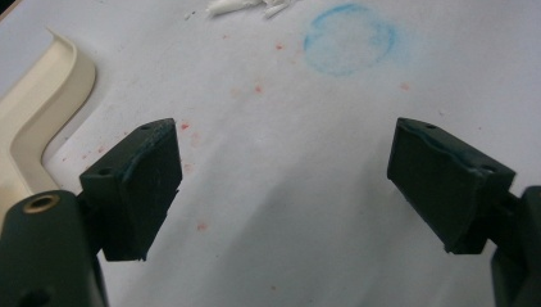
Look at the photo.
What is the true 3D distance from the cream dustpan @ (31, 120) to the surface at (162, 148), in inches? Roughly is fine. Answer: about 6 inches
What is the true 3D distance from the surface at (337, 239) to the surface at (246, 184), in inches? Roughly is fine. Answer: about 2 inches
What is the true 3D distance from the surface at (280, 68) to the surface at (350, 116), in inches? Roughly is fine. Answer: about 2 inches
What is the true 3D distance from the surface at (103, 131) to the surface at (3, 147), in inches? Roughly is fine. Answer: about 4 inches
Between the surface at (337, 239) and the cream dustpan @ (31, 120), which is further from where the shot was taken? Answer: the cream dustpan @ (31, 120)
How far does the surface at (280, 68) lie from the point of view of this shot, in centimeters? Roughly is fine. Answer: about 15 centimeters
